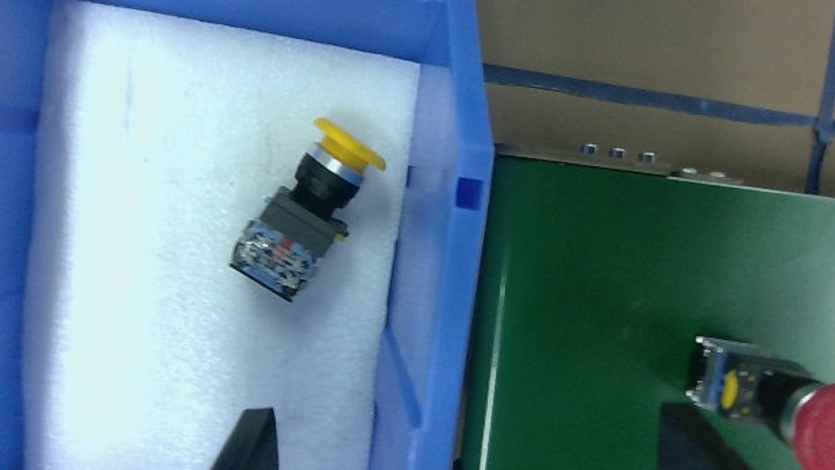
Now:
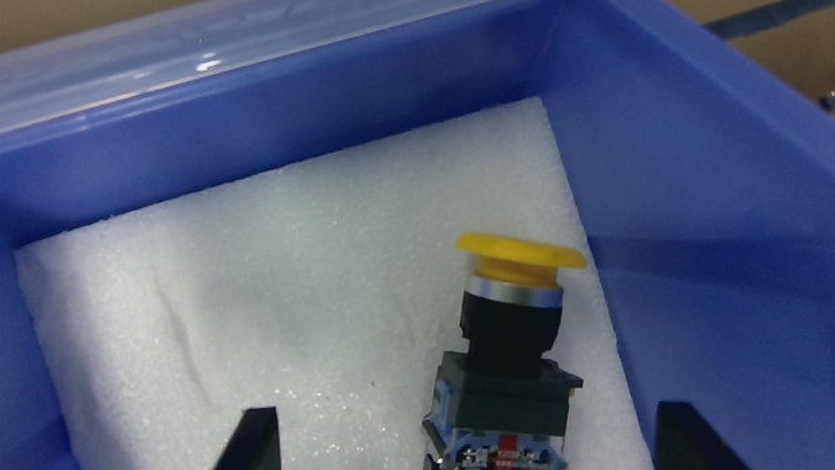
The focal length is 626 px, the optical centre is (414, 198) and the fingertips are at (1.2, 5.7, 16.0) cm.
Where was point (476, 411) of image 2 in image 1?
[276, 217]
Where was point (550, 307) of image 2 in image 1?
[351, 182]
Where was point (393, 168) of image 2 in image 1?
[305, 62]
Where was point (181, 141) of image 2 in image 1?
out of view
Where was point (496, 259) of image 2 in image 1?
[333, 141]
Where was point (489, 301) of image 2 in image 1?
[315, 162]
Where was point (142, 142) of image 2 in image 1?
out of view
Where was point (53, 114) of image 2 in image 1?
out of view
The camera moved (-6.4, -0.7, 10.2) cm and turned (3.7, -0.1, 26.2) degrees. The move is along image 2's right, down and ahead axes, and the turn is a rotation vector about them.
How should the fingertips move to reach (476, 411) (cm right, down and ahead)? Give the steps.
Match in image 1: (276, 217)
Lens distortion: small
Without the rotation = (276, 217) rotated by (-3.7, 0.1, -26.2) degrees = (308, 315)
Shift in x = 308 - 476 = -168 px
Pixels from centre = 308 - 414 = -106 px
Depth = (focal length × move right - pixels from centre × move ahead) / shift = (626 × (-6.4) - (-106) × 10.2) / (-168) = (-4006.4 - (-1081.2)) / (-168) = -2925.2 / (-168) = 17.4 cm
Right of the camera = (x - centre x) × depth / focal length = (476 - 414) × 17.4 / 626 = 1.7 cm
Down from the camera = (y - centre y) × depth / focal length = (411 - 198) × 17.4 / 626 = 5.9 cm
From the fingertips = (right, down, depth) - fingertips = (1.7, 5.9, 17.4) - (1.2, 5.7, 16.0) = (0.5, 0.2, 1.4) cm
Would closing now pinch that exact spot? maybe
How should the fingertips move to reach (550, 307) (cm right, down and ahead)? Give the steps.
Match in image 1: (351, 182)
Lens distortion: small
Without the rotation = (351, 182) rotated by (-3.7, 0.1, -26.2) degrees = (360, 250)
Shift in x = 360 - 550 = -190 px
Pixels from centre = 360 - 414 = -54 px
Depth = (focal length × move right - pixels from centre × move ahead) / shift = (626 × (-6.4) - (-54) × 10.2) / (-190) = (-4006.4 - (-550.8)) / (-190) = -3455.6 / (-190) = 18.2 cm
Right of the camera = (x - centre x) × depth / focal length = (550 - 414) × 18.2 / 626 = 4.0 cm
Down from the camera = (y - centre y) × depth / focal length = (307 - 198) × 18.2 / 626 = 3.2 cm
From the fingertips = (right, down, depth) - fingertips = (4.0, 3.2, 18.2) - (1.2, 5.7, 16.0) = (2.8, -2.5, 2.2) cm
Would closing now pinch that exact spot? no
